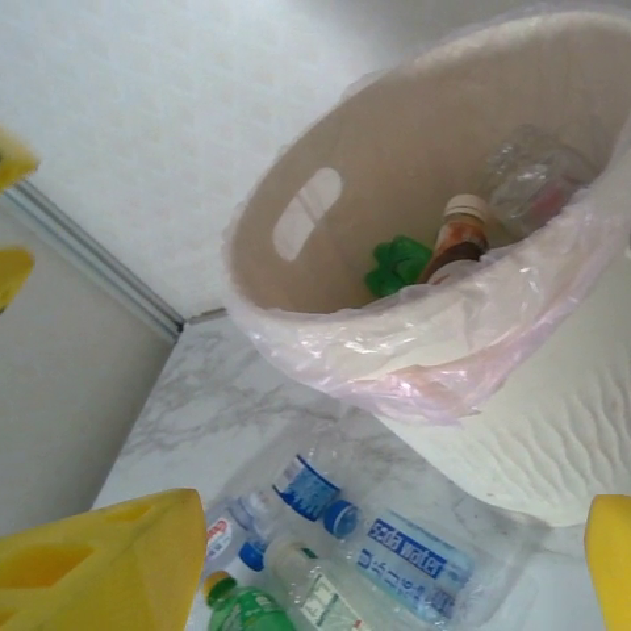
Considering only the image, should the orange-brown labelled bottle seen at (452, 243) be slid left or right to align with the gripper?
left
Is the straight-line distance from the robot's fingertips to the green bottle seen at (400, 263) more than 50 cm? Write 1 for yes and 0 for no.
0
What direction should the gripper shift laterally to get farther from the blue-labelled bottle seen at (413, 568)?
left
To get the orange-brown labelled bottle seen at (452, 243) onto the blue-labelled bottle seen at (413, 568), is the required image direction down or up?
down
